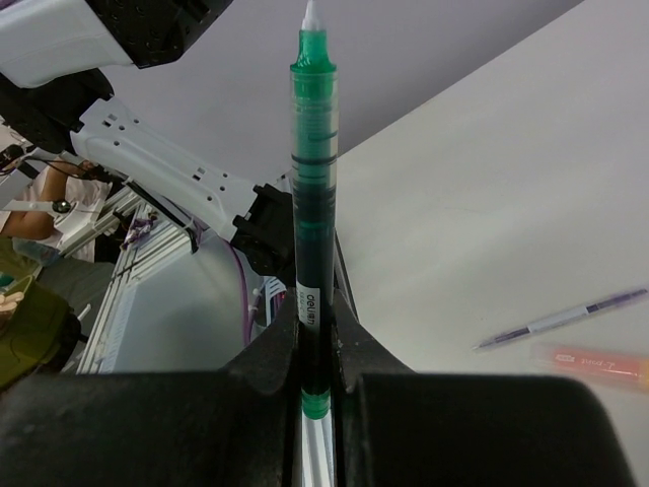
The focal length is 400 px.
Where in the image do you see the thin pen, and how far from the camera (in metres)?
(562, 320), 0.336 metres

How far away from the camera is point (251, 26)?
0.61 m

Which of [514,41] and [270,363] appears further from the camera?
[514,41]

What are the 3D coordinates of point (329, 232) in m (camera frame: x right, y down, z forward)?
(0.001, -0.003, 0.090)

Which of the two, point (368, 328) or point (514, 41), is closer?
point (368, 328)

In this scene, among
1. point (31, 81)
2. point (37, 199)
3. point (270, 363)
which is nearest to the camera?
point (270, 363)

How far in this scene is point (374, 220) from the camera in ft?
1.82

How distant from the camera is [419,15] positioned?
2.059ft

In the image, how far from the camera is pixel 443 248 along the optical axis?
1.504 feet

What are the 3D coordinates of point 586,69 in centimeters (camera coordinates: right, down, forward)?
(34.0, -22.5, 50.5)

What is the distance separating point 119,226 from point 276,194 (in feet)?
3.17

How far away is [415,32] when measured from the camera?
0.64 metres

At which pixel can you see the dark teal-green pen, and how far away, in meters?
(312, 184), 0.082 meters

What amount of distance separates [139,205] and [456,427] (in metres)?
1.27

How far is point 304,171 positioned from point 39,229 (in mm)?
1502

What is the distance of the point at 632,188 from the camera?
14.82 inches

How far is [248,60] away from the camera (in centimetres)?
63.8

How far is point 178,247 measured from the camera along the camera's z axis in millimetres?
847

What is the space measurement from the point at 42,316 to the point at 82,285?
91.72 inches
